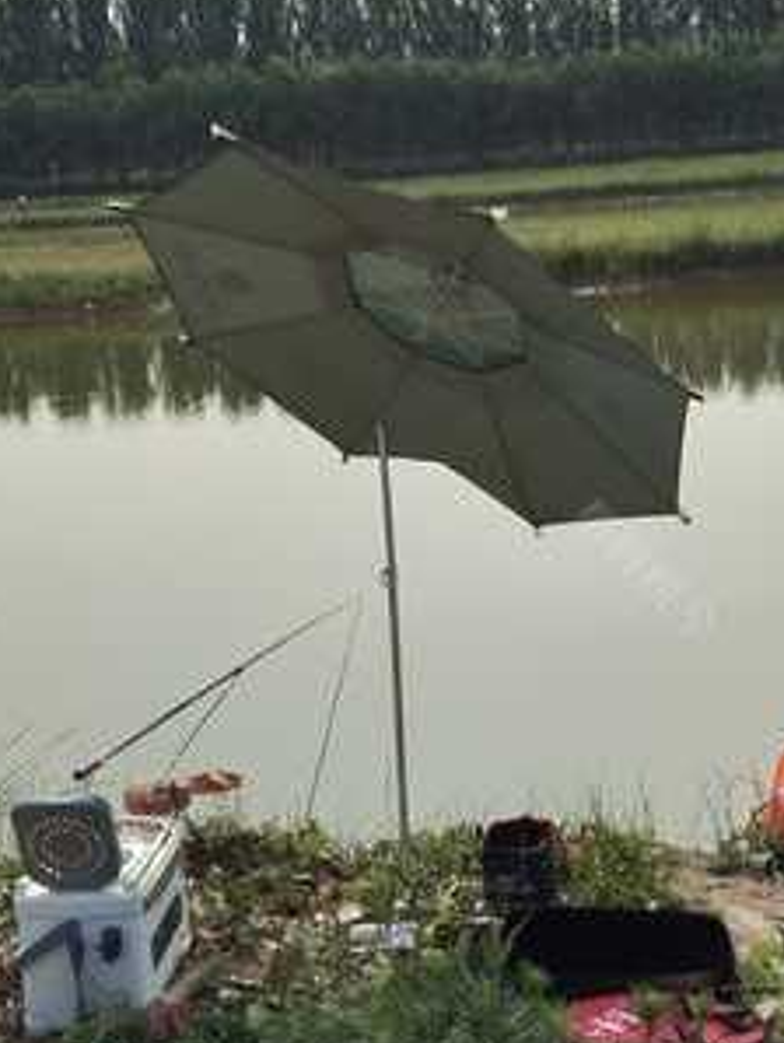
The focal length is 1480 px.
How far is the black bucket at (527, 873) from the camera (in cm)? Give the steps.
Edges: (521, 815), (521, 915)
True size ~ 22.7 cm
Size in the image = 915 - 815 = 100 px
Distance from the camera = focal length * true size / size in the image = 1480 * 22.7 / 100 = 336.0 cm
